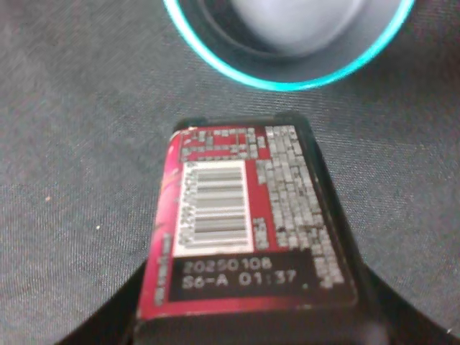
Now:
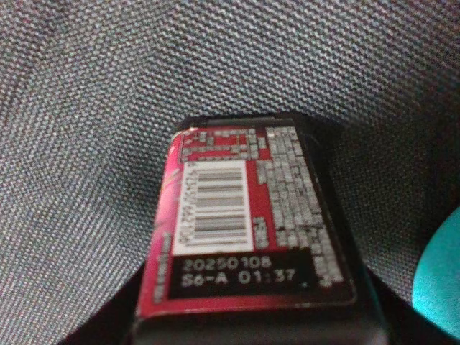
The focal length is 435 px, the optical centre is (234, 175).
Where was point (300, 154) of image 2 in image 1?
moved
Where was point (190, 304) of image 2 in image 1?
moved
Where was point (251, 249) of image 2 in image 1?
moved
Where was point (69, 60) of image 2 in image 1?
out of view
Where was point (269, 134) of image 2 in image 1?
moved
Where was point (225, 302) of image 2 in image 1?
moved
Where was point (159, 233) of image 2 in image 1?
moved
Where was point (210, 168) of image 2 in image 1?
moved
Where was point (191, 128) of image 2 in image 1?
moved
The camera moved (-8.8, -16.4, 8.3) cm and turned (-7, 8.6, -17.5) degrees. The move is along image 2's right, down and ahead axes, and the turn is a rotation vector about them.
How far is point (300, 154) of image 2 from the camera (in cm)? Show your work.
Match in image 1: it moved, so can't triangulate
Estimated depth: about 11.3 cm
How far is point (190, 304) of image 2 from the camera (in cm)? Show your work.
Match in image 1: it moved, so can't triangulate
Estimated depth: about 7.8 cm
